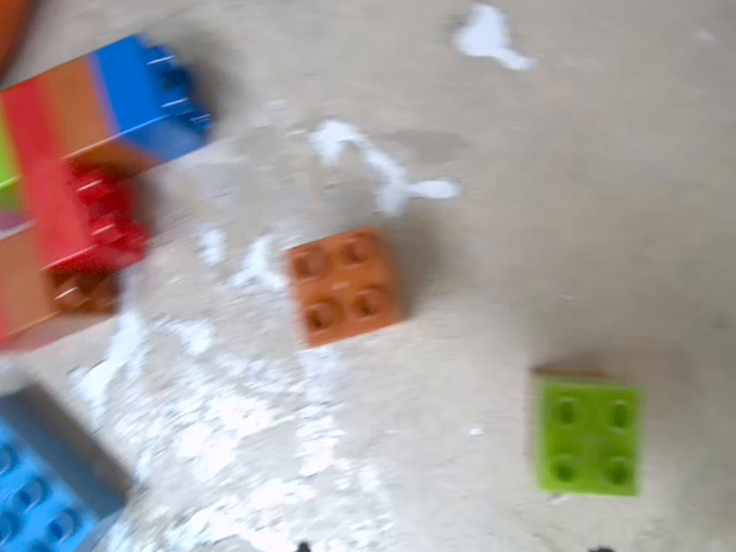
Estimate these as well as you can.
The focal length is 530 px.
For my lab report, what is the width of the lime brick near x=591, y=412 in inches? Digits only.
1.2
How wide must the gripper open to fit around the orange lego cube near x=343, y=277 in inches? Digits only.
1.3
